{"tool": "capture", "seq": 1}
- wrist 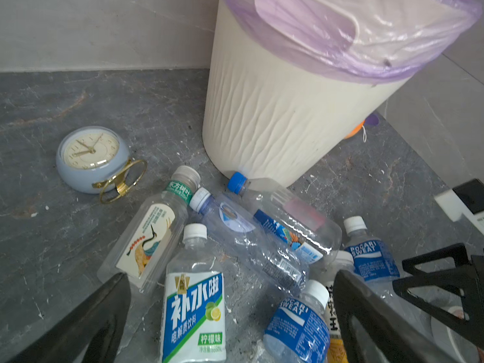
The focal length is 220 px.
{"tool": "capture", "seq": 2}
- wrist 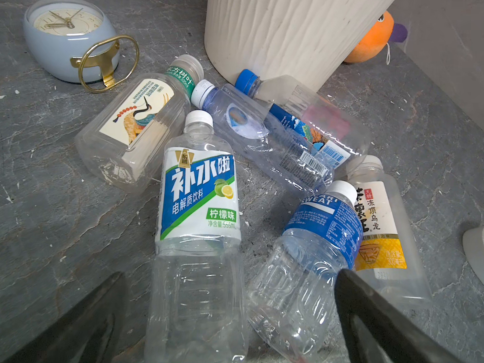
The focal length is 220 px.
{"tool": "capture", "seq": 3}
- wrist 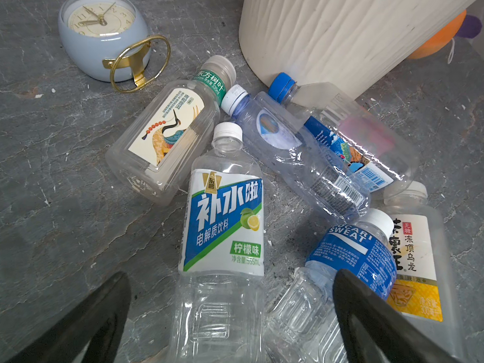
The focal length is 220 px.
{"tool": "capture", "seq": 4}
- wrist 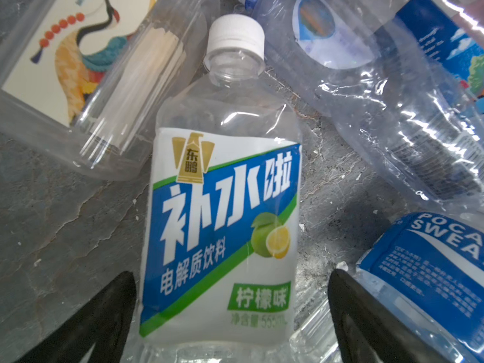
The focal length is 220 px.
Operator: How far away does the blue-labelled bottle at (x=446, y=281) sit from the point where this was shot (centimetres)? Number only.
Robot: 9.7
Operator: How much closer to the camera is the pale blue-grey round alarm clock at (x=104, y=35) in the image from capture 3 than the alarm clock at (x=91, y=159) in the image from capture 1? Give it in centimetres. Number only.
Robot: 6.7
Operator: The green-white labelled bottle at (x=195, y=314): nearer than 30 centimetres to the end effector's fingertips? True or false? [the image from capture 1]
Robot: true
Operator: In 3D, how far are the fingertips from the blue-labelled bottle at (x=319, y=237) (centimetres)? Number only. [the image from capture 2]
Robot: 11.3
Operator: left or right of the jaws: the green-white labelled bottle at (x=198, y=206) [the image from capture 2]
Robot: left
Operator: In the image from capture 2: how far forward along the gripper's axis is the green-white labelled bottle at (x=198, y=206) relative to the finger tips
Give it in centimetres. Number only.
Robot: 6.9
